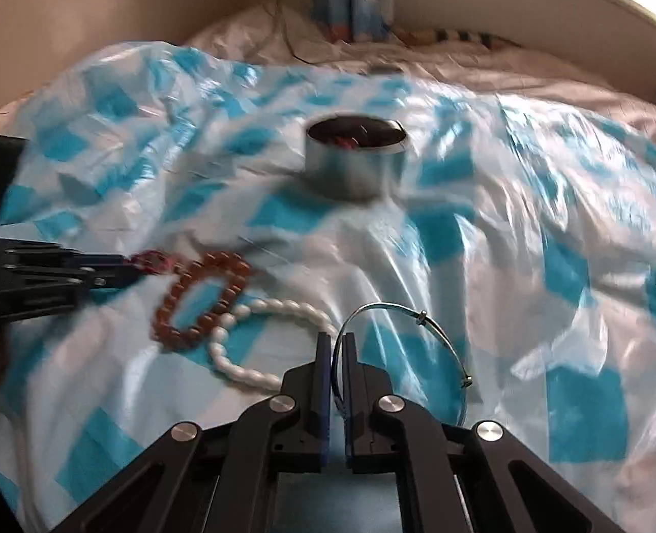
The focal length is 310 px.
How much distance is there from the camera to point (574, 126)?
1.181 ft

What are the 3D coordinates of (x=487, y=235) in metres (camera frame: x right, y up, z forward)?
(0.103, 0.020, 0.183)

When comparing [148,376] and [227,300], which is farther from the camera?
[227,300]

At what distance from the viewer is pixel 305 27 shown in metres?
0.731

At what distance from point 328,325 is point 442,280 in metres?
0.071

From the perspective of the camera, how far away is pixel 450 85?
0.556 meters

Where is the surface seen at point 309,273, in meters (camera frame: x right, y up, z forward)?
(-0.011, -0.004, 0.190)

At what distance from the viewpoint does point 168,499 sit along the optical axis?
4.2 cm

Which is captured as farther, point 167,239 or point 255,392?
point 167,239

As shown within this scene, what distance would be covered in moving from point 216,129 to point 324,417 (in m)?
0.391

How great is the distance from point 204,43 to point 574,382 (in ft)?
2.989

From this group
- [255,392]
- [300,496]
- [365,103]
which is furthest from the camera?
[365,103]

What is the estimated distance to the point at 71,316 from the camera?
0.159 metres

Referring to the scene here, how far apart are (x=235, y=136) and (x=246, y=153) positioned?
49mm

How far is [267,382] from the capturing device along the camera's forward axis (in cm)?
14.0

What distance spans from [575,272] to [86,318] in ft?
1.127

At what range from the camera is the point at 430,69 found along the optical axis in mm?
614

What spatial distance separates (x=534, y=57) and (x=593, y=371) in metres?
1.009

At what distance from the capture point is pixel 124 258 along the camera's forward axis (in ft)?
0.691

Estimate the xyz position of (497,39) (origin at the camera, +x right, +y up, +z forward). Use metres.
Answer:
(0.555, 0.756, 0.716)

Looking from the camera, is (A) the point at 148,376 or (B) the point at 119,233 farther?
(B) the point at 119,233

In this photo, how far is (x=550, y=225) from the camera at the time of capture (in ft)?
0.648

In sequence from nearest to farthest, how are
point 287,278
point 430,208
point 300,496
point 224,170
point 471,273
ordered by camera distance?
point 300,496 → point 471,273 → point 287,278 → point 430,208 → point 224,170
